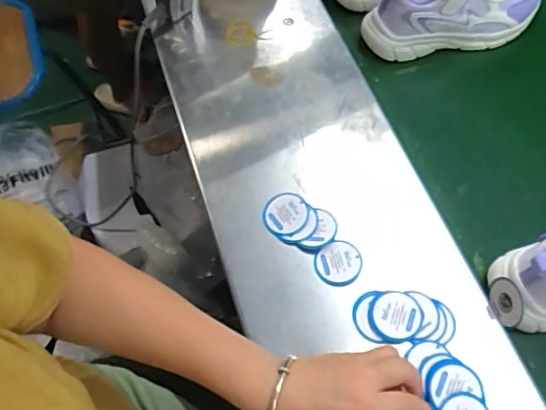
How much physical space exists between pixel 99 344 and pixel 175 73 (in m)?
0.37

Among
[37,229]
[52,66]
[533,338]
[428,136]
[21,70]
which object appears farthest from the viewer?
[52,66]

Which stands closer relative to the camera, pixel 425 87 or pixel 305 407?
pixel 305 407

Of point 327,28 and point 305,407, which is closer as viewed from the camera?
point 305,407

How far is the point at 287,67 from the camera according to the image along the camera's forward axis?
65.7 centimetres

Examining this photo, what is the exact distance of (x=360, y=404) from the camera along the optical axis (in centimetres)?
37.5

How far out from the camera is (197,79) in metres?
0.65

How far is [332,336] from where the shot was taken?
475 mm

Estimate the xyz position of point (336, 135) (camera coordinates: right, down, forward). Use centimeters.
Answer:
(7.6, -8.3, 60.3)

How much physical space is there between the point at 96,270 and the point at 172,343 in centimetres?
8.5

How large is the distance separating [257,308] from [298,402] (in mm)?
121

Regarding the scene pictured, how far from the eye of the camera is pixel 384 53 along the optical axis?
677 millimetres

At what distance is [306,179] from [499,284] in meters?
0.23

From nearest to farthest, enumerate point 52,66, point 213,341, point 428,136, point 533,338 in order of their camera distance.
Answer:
point 213,341 → point 533,338 → point 428,136 → point 52,66

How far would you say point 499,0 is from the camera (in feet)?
2.15

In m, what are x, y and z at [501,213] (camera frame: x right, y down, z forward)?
(0.257, 0.010, 0.562)

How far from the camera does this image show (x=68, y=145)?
989 mm

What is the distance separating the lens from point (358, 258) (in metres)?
0.51

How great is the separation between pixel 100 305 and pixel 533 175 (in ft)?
1.61

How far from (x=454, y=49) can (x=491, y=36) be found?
0.05 metres

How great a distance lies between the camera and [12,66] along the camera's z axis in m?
0.97

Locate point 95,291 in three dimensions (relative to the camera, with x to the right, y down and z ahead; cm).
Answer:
(-14.0, 6.8, 40.2)

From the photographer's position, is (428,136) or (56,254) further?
(428,136)
